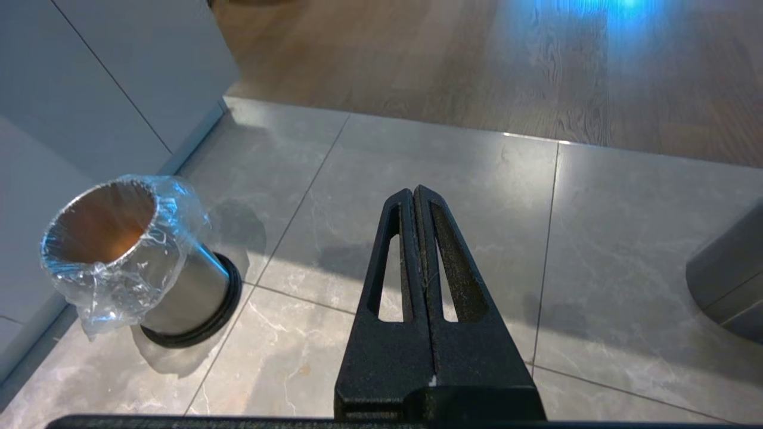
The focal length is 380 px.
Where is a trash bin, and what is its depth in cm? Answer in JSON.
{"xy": [131, 264], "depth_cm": 58.1}
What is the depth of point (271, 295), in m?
0.84
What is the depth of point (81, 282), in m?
0.56
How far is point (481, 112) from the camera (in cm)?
110.7
